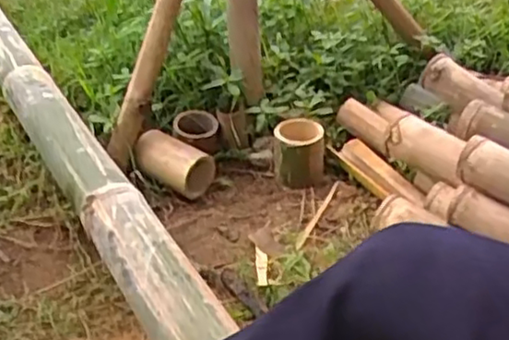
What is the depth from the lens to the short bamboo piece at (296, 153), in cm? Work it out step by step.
Edge pixels: (299, 117), (299, 189)
Real span parallel to the image plane: about 12.5 cm
Span in pixels = 189 - 117 = 72 px
Focal length: about 670 px
Depth = focal length * real span / span in pixels = 670 * 12.5 / 72 = 116.3 cm
